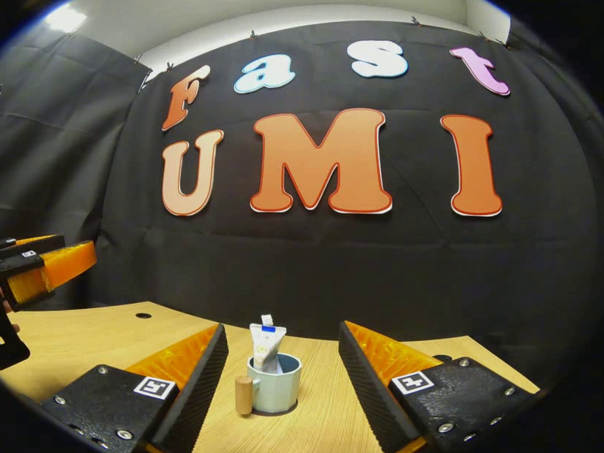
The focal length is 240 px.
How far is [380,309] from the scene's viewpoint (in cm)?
52.1

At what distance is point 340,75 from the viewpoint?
0.574 m

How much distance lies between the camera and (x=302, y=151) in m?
0.584

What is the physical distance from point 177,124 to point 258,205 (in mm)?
584

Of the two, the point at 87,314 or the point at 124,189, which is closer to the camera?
the point at 87,314

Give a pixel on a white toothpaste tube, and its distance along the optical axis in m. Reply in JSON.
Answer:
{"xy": [267, 345], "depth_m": 0.248}

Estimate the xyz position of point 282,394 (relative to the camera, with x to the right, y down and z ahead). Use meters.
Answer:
(-0.018, 0.254, 0.236)

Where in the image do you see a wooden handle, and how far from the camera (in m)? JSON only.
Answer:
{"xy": [244, 395], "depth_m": 0.194}

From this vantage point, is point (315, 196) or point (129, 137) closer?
point (315, 196)

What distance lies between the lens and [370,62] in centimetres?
54.7

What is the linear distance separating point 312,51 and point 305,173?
1.825 ft

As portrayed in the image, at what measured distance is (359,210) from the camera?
0.538m

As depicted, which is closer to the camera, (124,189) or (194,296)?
(194,296)

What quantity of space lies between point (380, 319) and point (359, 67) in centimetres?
81.6

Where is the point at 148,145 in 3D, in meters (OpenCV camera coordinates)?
(-0.667, -0.414, 0.823)

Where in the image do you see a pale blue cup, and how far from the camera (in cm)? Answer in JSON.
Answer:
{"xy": [275, 393], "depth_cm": 23.3}

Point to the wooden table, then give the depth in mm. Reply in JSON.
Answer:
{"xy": [99, 340], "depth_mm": 324}

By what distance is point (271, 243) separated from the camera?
0.614 m

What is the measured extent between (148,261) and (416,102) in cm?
110.7

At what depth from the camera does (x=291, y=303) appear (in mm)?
594

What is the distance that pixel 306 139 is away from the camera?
1.909 ft
